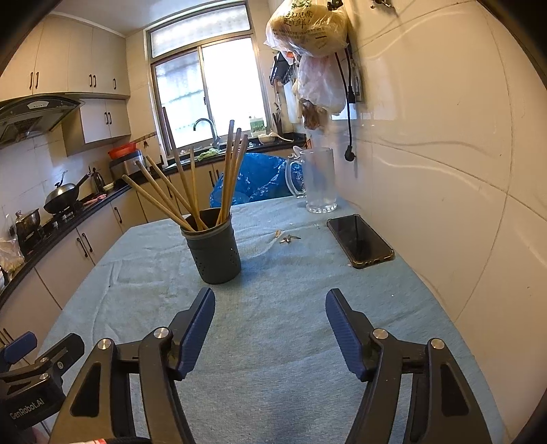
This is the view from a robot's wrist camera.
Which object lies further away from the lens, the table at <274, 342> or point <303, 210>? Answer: point <303, 210>
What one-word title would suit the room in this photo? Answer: Kitchen
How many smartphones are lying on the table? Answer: one
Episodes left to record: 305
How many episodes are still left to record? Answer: 305 episodes
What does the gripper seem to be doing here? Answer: tidying or picking up tabletop items
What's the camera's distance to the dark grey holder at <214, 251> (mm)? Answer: 291 mm
